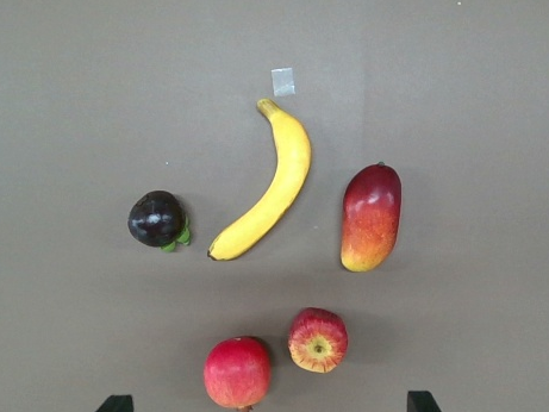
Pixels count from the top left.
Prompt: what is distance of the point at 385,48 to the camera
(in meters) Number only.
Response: 0.517

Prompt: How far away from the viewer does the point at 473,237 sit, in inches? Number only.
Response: 20.8

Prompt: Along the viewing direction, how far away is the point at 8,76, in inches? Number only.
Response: 21.5

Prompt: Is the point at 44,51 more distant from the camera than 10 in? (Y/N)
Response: Y

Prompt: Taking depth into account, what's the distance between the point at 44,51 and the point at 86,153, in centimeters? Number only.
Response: 12.0

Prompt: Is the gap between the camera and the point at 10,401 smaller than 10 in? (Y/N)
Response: N

